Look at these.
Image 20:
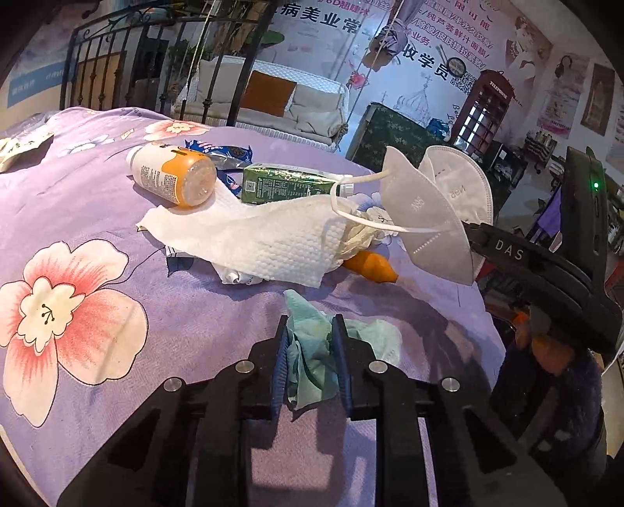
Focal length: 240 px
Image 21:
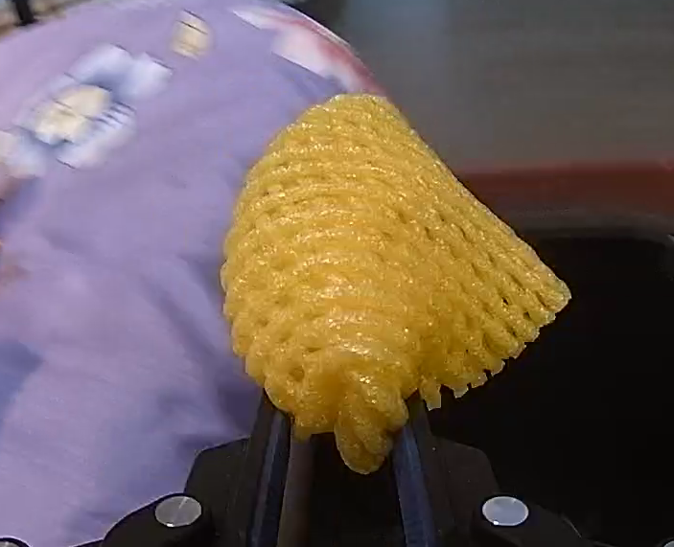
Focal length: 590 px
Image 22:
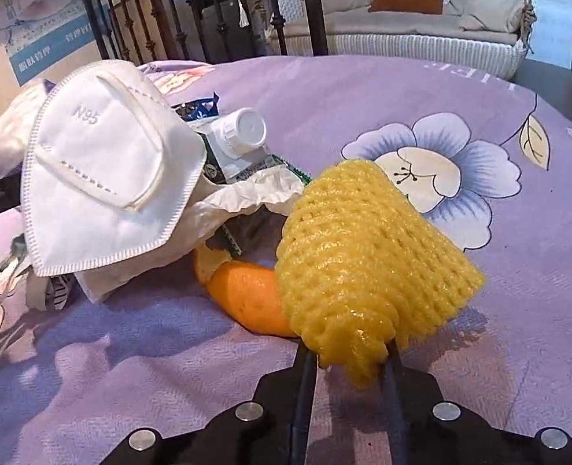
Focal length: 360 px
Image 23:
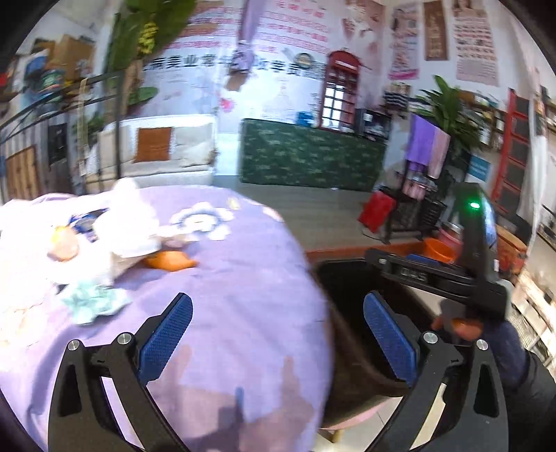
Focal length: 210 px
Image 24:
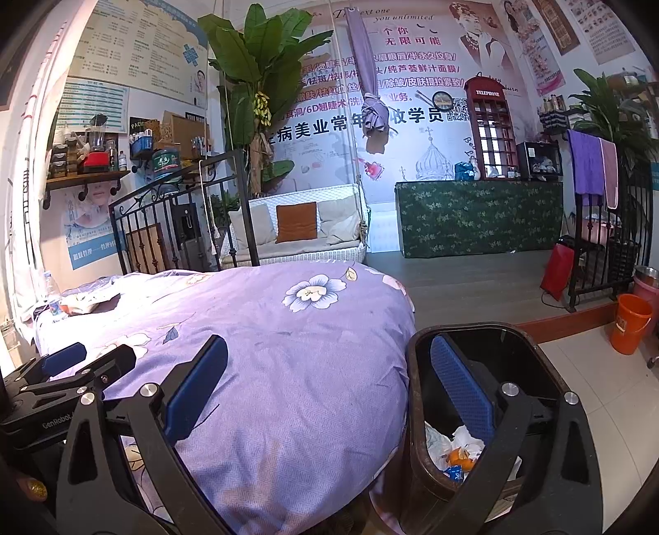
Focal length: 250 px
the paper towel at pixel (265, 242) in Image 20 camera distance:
173 mm.
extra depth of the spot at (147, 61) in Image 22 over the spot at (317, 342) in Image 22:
1196 mm.
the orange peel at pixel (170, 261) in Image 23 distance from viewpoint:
300 mm.
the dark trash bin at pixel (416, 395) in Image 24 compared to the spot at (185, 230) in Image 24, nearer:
The dark trash bin at pixel (416, 395) in Image 24.
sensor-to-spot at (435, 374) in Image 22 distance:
137 mm.
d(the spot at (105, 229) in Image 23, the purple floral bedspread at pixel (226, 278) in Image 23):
178 mm.
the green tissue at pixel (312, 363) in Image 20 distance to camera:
112 mm.
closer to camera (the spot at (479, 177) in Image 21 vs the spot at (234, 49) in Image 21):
The spot at (234, 49) in Image 21.
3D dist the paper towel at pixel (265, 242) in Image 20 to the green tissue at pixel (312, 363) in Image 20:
95 mm.
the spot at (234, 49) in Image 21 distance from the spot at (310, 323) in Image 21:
328 mm.
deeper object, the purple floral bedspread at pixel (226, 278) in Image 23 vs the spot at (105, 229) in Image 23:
The purple floral bedspread at pixel (226, 278) in Image 23.
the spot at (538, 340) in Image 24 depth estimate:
1002 mm.
